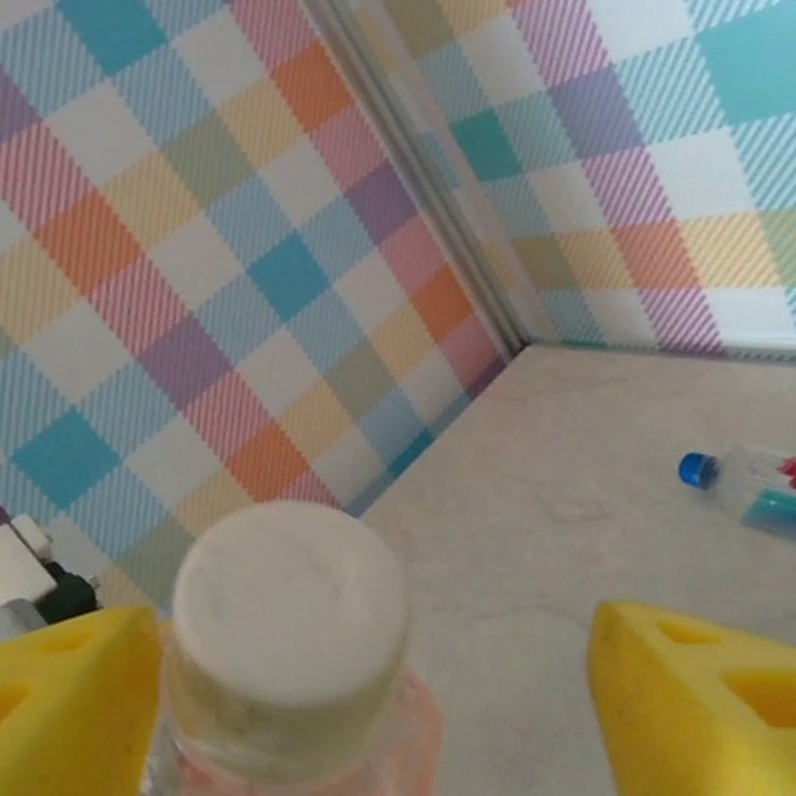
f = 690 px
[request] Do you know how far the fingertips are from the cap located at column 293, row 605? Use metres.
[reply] 0.016 m
